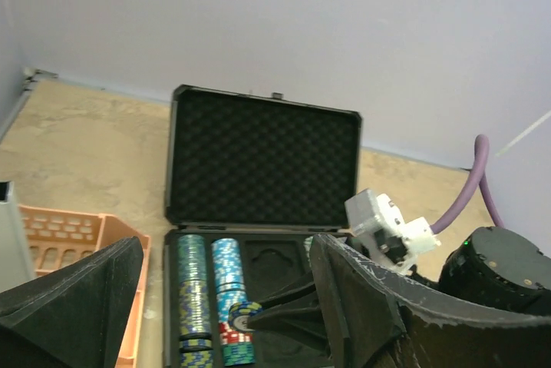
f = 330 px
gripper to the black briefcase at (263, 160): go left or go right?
right
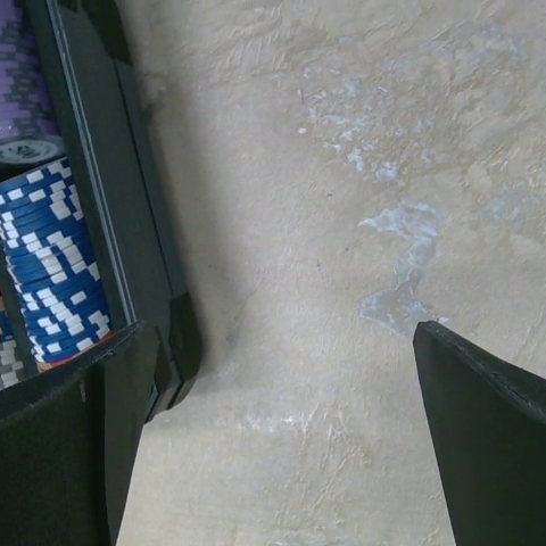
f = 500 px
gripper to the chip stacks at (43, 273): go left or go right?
left
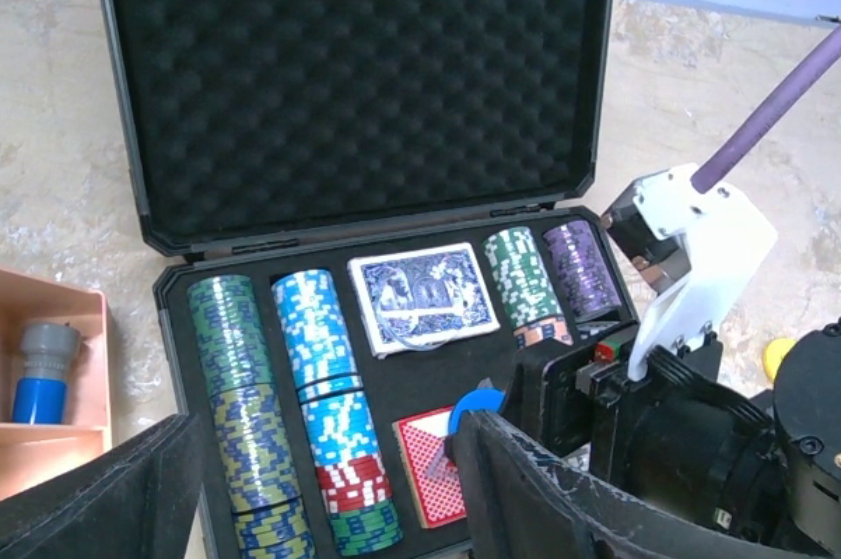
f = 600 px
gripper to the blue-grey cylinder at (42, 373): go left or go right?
left
